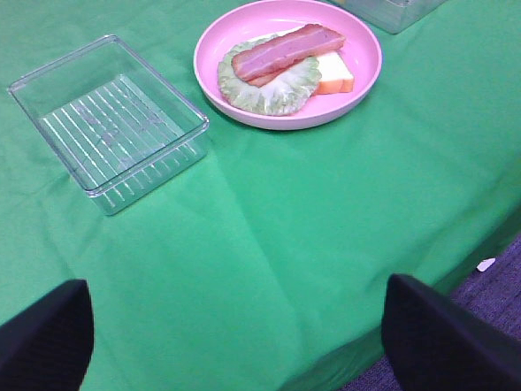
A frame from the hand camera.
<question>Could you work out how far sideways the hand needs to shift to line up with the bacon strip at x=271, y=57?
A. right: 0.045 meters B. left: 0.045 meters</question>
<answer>A.</answer>
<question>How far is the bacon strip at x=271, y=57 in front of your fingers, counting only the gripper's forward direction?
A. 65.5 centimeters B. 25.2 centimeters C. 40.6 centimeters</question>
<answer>C.</answer>
